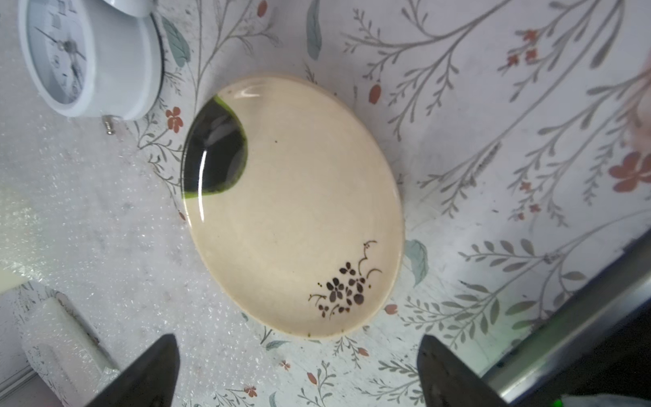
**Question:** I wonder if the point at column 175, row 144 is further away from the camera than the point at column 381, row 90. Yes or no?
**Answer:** yes

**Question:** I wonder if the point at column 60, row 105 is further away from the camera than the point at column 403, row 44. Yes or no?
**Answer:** yes

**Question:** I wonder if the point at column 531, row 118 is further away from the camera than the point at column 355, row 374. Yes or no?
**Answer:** no

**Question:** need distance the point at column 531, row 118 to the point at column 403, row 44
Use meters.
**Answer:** 0.062m

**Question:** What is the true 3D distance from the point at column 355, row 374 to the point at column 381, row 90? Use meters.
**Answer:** 0.186m

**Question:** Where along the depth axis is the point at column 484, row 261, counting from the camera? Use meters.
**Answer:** 0.148m

